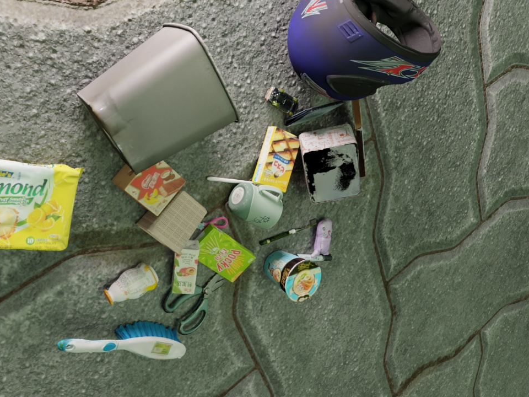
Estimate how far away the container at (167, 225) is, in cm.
106.0
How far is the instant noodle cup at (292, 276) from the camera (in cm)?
127.3
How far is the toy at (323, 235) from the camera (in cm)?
136.2
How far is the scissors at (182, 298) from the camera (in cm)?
118.6
